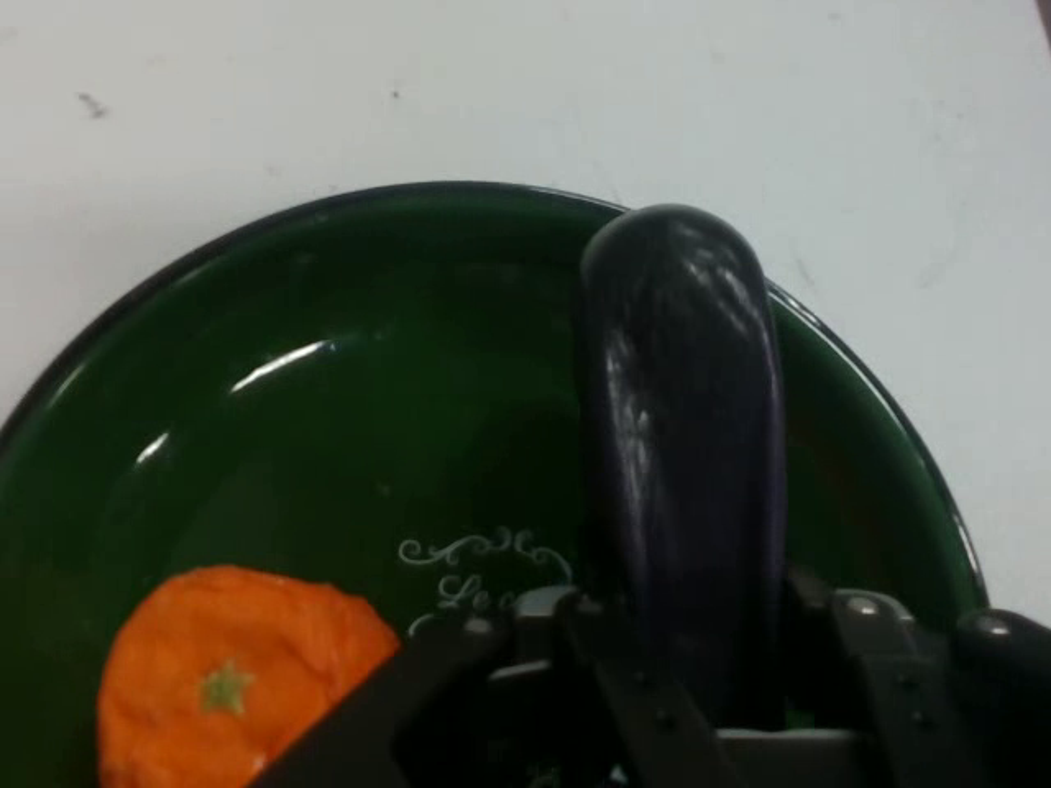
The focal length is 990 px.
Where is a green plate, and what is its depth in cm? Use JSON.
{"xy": [248, 427], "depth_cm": 24.4}
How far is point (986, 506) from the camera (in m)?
0.259
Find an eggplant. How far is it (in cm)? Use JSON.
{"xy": [682, 445], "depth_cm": 15.6}
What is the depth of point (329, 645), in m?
0.189
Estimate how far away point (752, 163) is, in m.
0.290
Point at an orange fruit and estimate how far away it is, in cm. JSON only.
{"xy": [238, 673], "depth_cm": 18.5}
